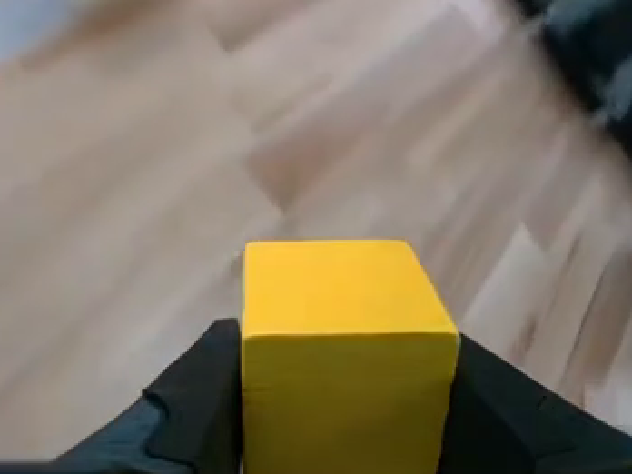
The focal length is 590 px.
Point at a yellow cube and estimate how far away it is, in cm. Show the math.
Position in the image: (349, 309)
Opposite edges: (242, 367), (454, 367)
Size in pixels = 454 - 242 = 212 px
True size ≈ 3.0 cm
Distance from the camera = focal length × true size / size in pixels = 590 × 3.0 / 212 = 8.3 cm
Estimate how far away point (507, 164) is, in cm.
46.7
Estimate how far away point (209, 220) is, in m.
0.31
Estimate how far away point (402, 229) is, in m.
0.38
